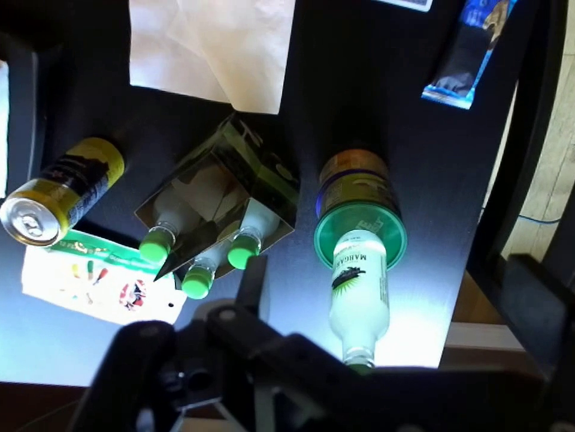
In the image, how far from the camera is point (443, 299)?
0.601 metres

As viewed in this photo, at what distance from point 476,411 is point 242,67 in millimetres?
423

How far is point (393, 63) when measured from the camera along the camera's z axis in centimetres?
44.7

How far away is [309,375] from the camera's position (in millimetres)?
86

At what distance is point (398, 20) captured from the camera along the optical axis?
0.426m

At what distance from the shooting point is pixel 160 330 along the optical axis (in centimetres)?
10.8

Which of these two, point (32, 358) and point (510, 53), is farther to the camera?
point (32, 358)

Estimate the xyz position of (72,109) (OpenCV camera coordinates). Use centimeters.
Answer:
(-24.0, -11.9, 50.5)

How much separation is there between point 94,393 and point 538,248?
1561 mm

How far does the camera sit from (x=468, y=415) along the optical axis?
0.082 metres

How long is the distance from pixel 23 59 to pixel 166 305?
35.5 cm

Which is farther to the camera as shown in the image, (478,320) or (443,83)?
(478,320)

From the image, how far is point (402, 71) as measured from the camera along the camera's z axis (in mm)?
450

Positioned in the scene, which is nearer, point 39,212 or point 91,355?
point 39,212

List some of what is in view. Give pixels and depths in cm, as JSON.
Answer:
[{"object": "tall can", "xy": [63, 191], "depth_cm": 42.6}, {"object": "cans", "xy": [355, 180], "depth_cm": 42.7}, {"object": "upright bottle", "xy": [359, 288], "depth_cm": 33.2}]

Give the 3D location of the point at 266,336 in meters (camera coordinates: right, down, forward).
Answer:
(-0.005, 0.028, 0.104)

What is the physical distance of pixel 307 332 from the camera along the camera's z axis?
65.6cm

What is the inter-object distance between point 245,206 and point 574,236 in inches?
13.10
